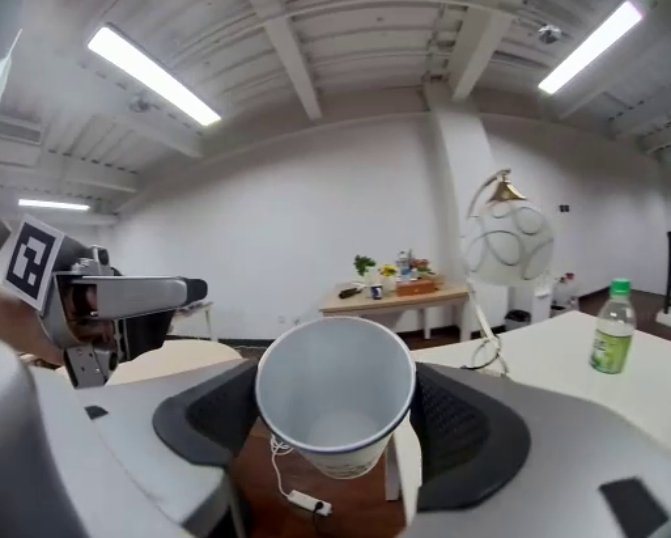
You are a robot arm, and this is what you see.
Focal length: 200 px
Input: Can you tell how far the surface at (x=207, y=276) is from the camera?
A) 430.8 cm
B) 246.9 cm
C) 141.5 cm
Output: B)
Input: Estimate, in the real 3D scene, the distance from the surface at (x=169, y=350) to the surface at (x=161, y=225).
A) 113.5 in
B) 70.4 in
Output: A)
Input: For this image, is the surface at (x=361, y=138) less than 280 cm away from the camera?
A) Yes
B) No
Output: A)
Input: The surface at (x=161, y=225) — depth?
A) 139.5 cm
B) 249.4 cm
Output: B)
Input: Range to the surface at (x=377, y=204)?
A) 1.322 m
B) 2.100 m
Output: B)
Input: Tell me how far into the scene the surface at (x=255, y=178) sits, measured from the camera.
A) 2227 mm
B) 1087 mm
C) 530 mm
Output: A)
